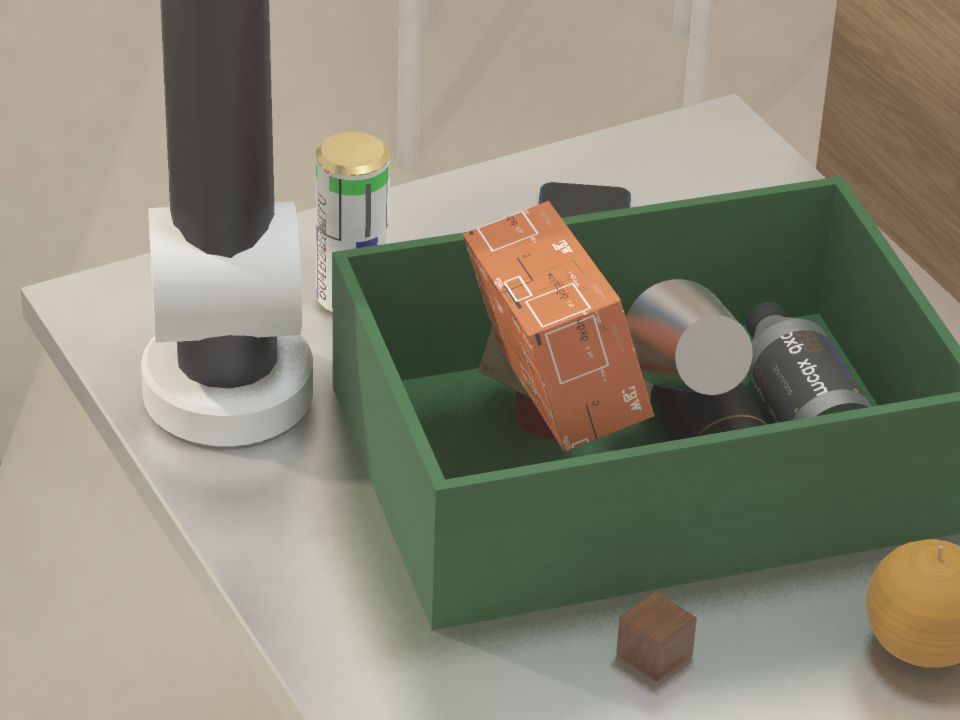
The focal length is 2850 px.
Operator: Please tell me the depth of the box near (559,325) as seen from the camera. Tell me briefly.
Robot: From the lens, the box near (559,325) is about 178 cm away.
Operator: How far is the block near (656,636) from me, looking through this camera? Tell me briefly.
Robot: The block near (656,636) lies at roughly 180 cm from the camera.
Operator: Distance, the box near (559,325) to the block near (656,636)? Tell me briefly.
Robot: The Euclidean distance from the box near (559,325) to the block near (656,636) measures 21 cm.
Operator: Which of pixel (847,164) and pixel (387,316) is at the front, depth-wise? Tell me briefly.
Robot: Pixel (847,164) and pixel (387,316) differ in depth, and the closer of them is pixel (387,316).
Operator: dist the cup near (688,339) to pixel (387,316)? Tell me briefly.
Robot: The cup near (688,339) and pixel (387,316) sit about 25 cm from each other.
